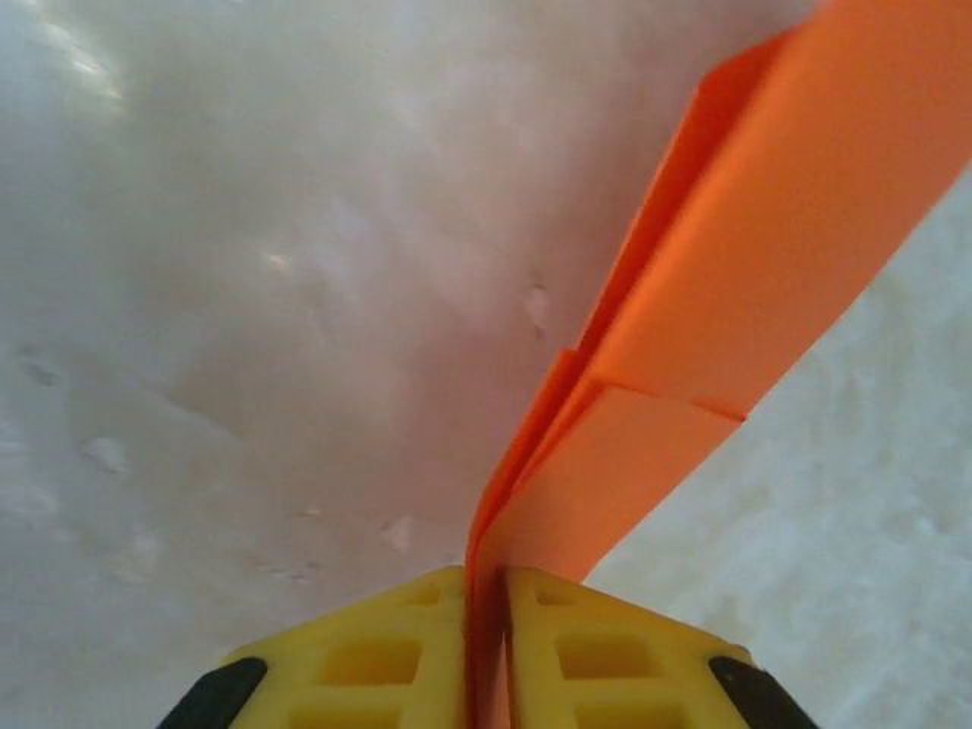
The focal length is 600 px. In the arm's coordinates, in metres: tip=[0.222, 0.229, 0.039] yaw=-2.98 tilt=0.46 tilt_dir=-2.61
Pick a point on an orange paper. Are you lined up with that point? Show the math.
Orange paper: pixel (822, 140)
Spot straight below the gripper: (417, 499)
Offset right in the image ≈ 0.082 m
Offset up in the image ≈ 0.071 m
Image right, in the arm's axes = (cos(yaw), sin(yaw)) = (cos(-2.98), sin(-2.98)) = (-0.987, -0.161)
Image up, in the arm's axes = (-sin(yaw), cos(yaw)) = (0.161, -0.987)
Move = offset right · image right + offset up · image up = 0.082 · (-0.987, -0.161) + 0.071 · (0.161, -0.987) = (-0.070, -0.083) m
Goal = tip + move = (0.222, 0.229) + (-0.070, -0.083) = (0.152, 0.146) m
Length of the move = √((-0.070)² + (-0.083)²) = 0.109 m
Lined up (within 0.02 m)? 0.109 ≥ 0.02, so no
